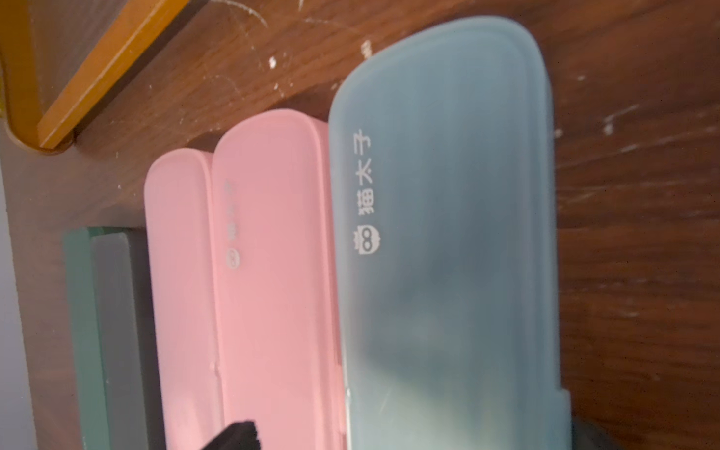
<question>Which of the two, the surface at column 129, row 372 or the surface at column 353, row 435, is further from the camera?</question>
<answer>the surface at column 129, row 372</answer>
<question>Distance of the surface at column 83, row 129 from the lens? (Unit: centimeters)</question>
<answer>32.9 centimeters</answer>
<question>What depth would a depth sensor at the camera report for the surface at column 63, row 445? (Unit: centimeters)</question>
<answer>43.3 centimeters</answer>
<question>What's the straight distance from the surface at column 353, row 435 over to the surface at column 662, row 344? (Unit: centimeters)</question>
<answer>9.4 centimeters</answer>
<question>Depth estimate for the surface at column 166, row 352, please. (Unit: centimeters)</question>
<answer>19.4 centimeters</answer>
